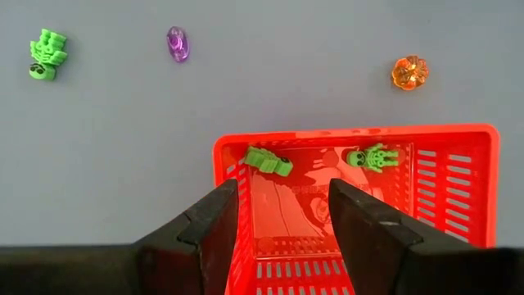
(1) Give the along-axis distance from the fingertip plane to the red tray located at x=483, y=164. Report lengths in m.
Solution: about 0.037 m
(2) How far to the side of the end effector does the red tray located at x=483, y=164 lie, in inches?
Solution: right 4.4 in
